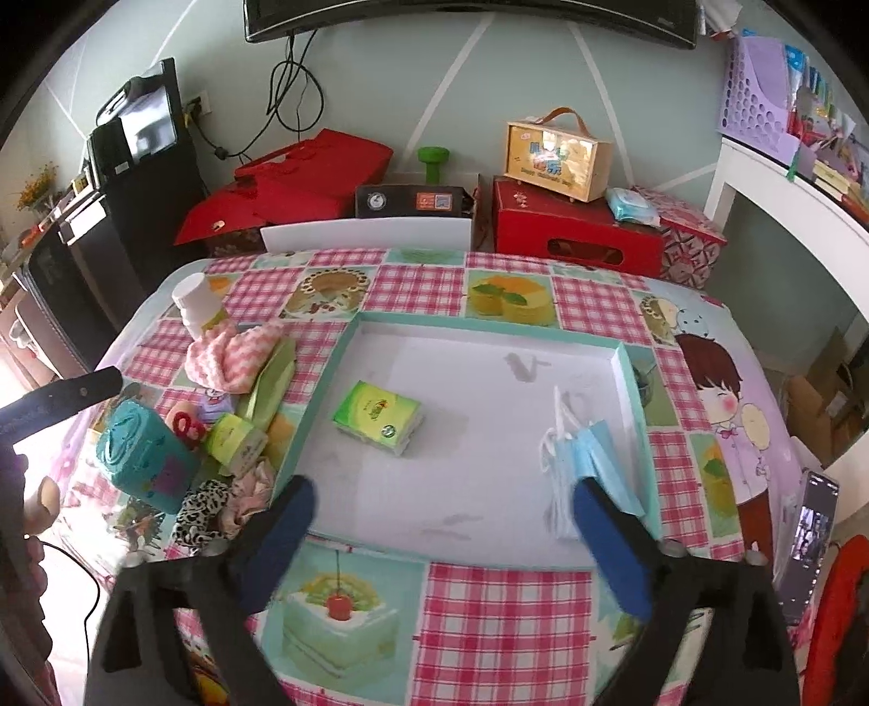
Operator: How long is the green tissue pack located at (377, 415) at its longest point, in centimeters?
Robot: 6.7cm.
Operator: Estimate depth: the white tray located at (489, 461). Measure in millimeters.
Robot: 267mm.
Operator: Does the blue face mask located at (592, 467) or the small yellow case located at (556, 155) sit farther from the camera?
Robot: The small yellow case.
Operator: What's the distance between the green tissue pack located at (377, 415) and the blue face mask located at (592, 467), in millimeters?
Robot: 177mm.
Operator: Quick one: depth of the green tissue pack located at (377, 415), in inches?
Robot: 10.5in.
